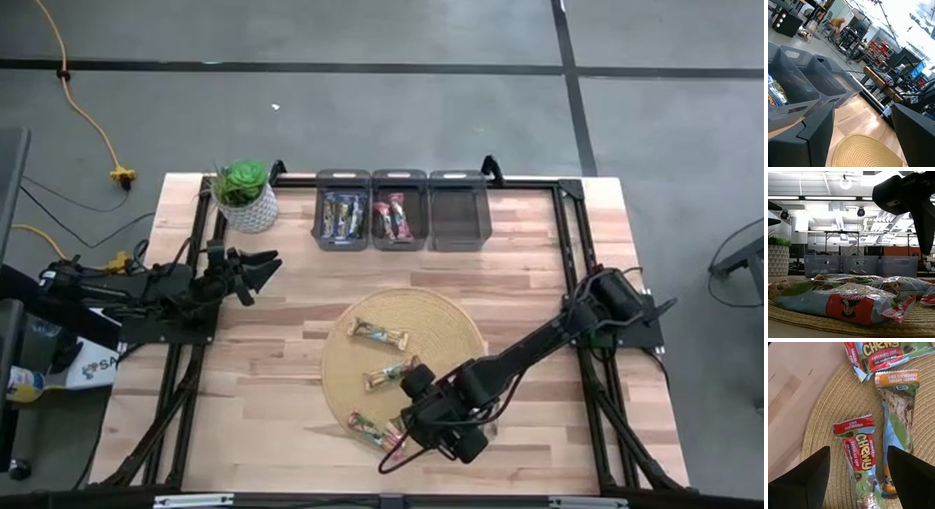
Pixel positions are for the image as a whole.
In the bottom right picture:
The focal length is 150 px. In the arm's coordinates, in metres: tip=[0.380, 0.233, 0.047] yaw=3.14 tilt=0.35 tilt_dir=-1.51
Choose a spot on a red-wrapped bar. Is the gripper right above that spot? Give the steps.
Red-wrapped bar: at (859, 459)
Spot straight below the gripper: (855, 444)
Offset right in the image ≈ 0.003 m
Offset up in the image ≈ -0.016 m
Image right, in the arm's axes = (cos(yaw), sin(yaw)) = (cos(3.14), sin(3.14)) = (-1.000, 0.002)
Image up, in the arm's axes = (-sin(yaw), cos(yaw)) = (-0.002, -1.000)
Move = offset right × image right + offset up × image up = 0.003 × (-1.000, 0.002) + (-0.016) × (-0.002, -1.000) = (-0.003, 0.016) m
New position = tip + move = (0.380, 0.233) + (-0.003, 0.016) = (0.377, 0.249) m
Distance to move = √((-0.003)² + 0.016²) = 0.016 m
Lined up (within 0.02 m)? 0.016 < 0.02, so yes
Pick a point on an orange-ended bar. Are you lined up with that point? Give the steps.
Orange-ended bar: at (894, 415)
Spot straight below the gripper: (855, 444)
Offset right in the image ≈ 0.036 m
Offset up in the image ≈ 0.027 m
Image right, in the arm's axes = (cos(yaw), sin(yaw)) = (cos(3.14), sin(3.14)) = (-1.000, 0.002)
Image up, in the arm's axes = (-sin(yaw), cos(yaw)) = (-0.002, -1.000)
Move = offset right × image right + offset up × image up = 0.036 × (-1.000, 0.002) + 0.027 × (-0.002, -1.000) = (-0.036, -0.027) m
New position = tip + move = (0.380, 0.233) + (-0.036, -0.027) = (0.344, 0.206) m
Distance to move = √((-0.036)² + (-0.027)²) = 0.045 m
Lined up (within 0.02 m)? 0.045 ≥ 0.02, so no
